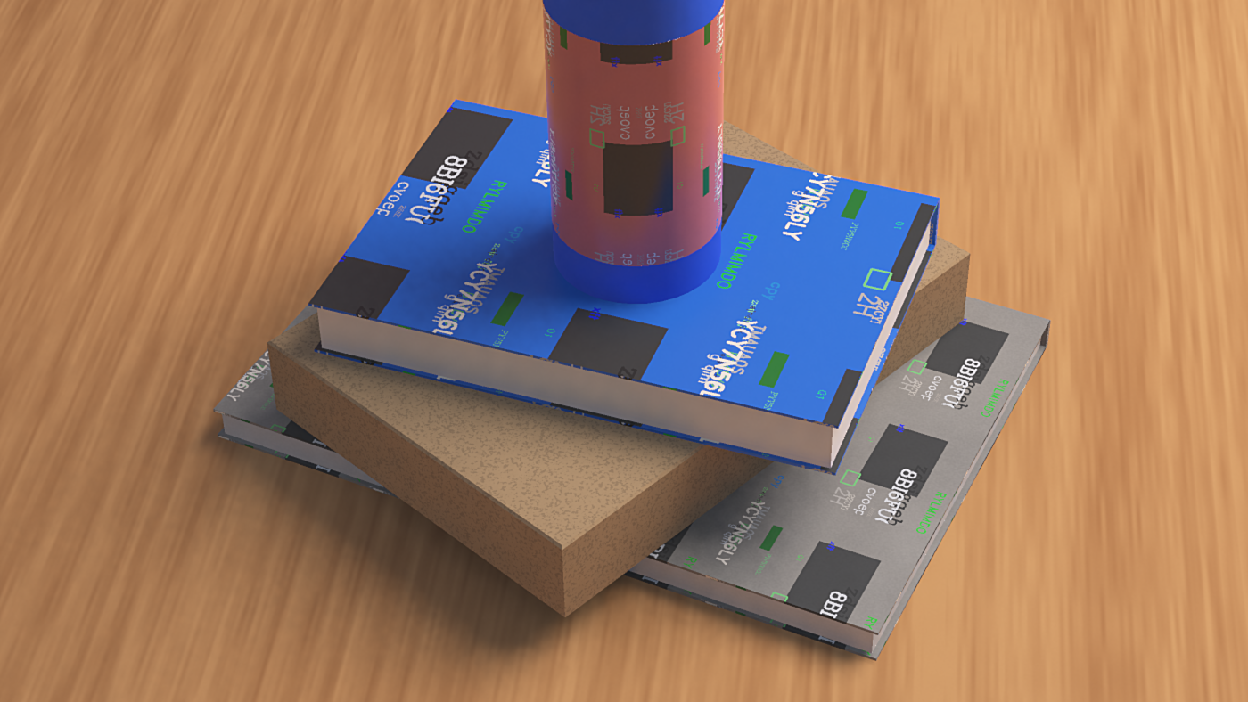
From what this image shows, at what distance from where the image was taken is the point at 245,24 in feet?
3.273

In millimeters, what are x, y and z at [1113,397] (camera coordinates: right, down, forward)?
(163, 16, 820)

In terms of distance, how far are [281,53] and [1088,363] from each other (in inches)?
13.81

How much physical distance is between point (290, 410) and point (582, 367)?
11.0cm

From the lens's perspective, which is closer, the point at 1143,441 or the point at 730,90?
the point at 1143,441

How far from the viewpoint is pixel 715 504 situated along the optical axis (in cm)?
76.5

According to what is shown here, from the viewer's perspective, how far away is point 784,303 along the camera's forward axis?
76.2cm

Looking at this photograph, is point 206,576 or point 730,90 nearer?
point 206,576

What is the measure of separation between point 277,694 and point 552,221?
168 millimetres

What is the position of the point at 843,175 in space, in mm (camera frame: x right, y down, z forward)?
(82, -65, 915)

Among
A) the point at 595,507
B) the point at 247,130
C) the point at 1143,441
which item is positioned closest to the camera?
the point at 595,507

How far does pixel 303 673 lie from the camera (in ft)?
2.403

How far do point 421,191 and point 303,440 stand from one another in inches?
3.56

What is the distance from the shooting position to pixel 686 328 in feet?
2.472

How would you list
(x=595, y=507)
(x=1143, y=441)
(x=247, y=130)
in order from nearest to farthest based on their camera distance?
(x=595, y=507), (x=1143, y=441), (x=247, y=130)

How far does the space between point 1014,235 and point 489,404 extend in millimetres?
229

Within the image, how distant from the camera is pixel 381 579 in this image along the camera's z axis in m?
0.761

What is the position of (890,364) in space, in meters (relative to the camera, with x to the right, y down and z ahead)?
(0.087, 0.005, 0.807)

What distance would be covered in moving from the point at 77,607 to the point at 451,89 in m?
0.292

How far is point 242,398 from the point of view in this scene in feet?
2.648

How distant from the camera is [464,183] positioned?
0.811m

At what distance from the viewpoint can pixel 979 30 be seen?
3.236 ft

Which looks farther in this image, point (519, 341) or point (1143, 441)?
point (1143, 441)
